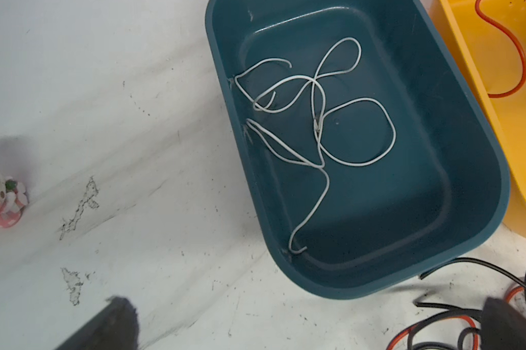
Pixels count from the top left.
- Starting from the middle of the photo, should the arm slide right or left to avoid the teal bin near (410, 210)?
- Left
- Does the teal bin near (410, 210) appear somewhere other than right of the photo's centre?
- No
